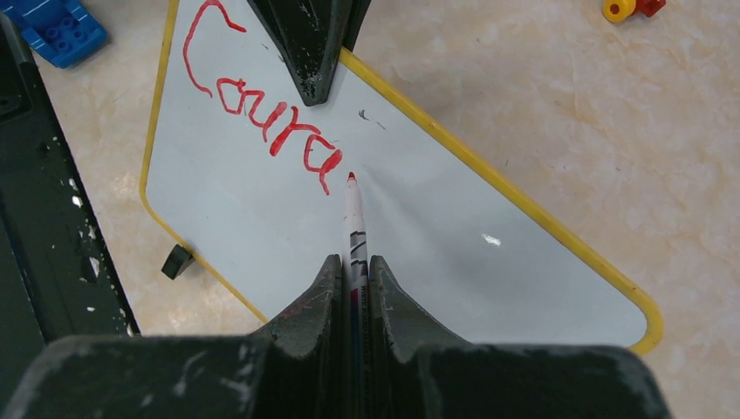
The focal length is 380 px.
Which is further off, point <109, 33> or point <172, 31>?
point <109, 33>

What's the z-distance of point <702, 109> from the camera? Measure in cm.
37.8

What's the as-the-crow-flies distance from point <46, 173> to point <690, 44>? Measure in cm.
64.3

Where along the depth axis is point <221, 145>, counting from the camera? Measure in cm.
23.9

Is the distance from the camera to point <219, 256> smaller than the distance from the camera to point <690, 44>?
Yes

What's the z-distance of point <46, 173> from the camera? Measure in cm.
33.4

